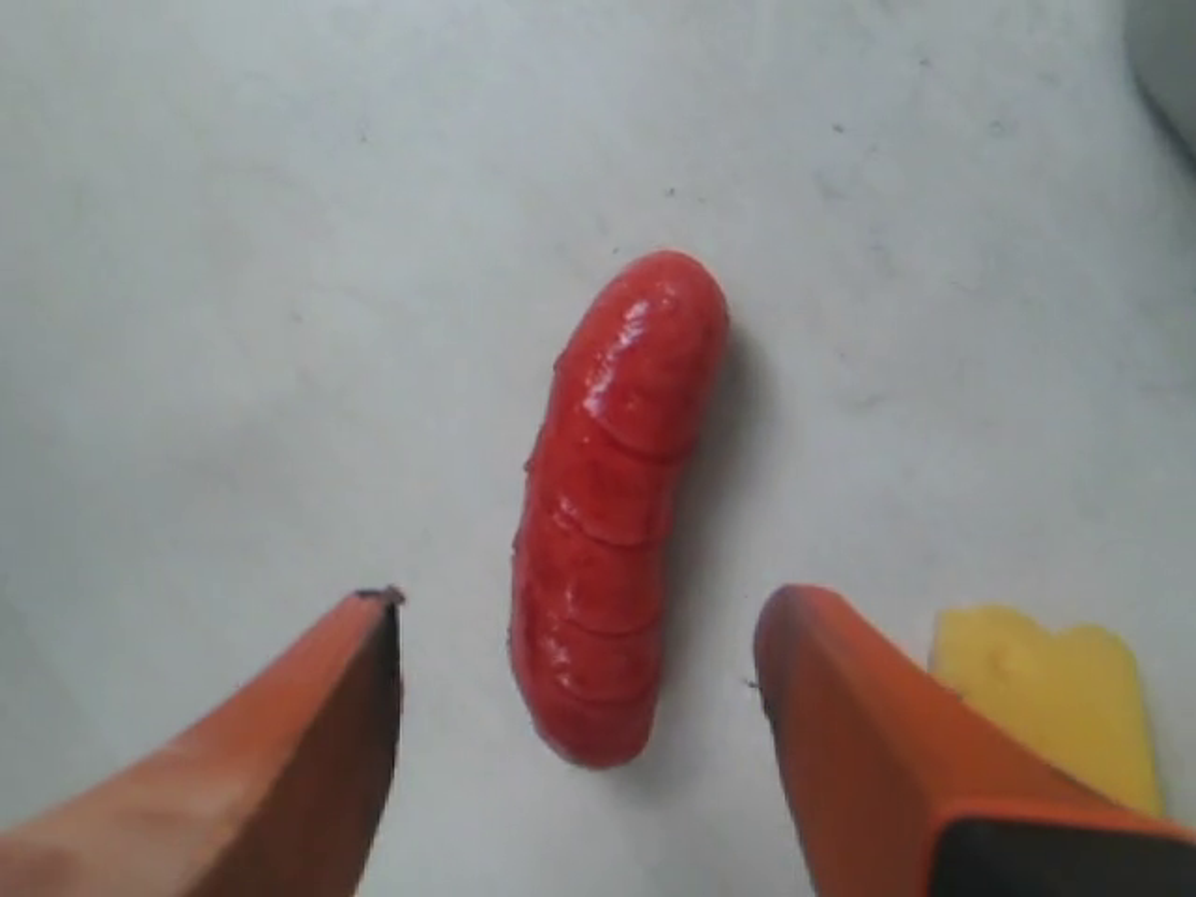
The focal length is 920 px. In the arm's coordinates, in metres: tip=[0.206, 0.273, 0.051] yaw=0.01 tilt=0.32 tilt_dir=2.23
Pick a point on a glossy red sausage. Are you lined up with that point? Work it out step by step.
Glossy red sausage: at (638, 369)
Where the gripper would land: (628, 581)
Gap right in the image: about 0.001 m
Gap up in the image: about 0.036 m
Image right, in the arm's axes = (cos(yaw), sin(yaw)) = (cos(0.01), sin(0.01)) = (1.000, 0.010)
Image up, in the arm's axes = (-sin(yaw), cos(yaw)) = (-0.010, 1.000)
Move = gap right * image right + gap up * image up = 0.001 * (1.000, 0.010) + 0.036 * (-0.010, 1.000) = (0.001, 0.036) m
Target = tip + move = (0.206, 0.273) + (0.001, 0.036) = (0.207, 0.309) m
Distance to move = sqrt(0.001^2 + 0.036^2) = 0.036 m
Lined up (within 0.02 m)? 0.036 >= 0.02, so no
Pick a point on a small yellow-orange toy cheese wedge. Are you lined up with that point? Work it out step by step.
Small yellow-orange toy cheese wedge: at (1060, 692)
Where the gripper would land: (628, 581)
Gap right in the image: about 0.072 m
Gap up in the image: about -0.018 m
Image right, in the arm's axes = (cos(yaw), sin(yaw)) = (cos(0.01), sin(0.01)) = (1.000, 0.010)
Image up, in the arm's axes = (-sin(yaw), cos(yaw)) = (-0.010, 1.000)
Move = gap right * image right + gap up * image up = 0.072 * (1.000, 0.010) + (-0.018) * (-0.010, 1.000) = (0.072, -0.017) m
Target = tip + move = (0.206, 0.273) + (0.072, -0.017) = (0.278, 0.256) m
Distance to move = sqrt(0.072^2 + (-0.017)^2) = 0.074 m
Lined up (within 0.02 m)? 0.074 >= 0.02, so no
